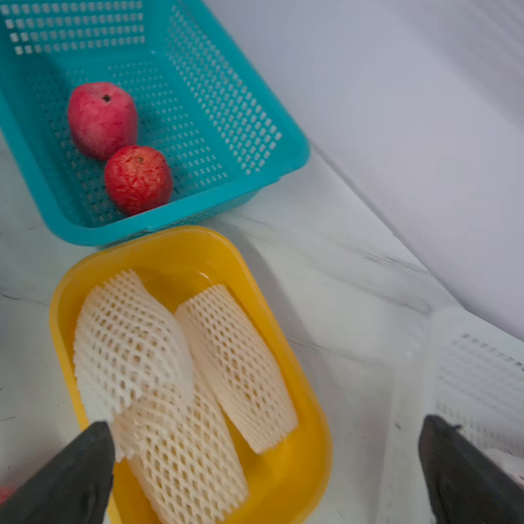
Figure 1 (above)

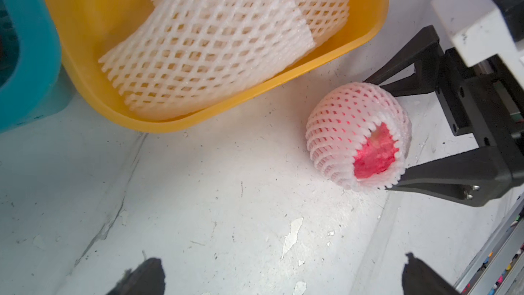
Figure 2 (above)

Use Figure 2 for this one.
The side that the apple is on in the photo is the right.
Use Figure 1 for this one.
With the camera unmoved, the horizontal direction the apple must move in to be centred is right.
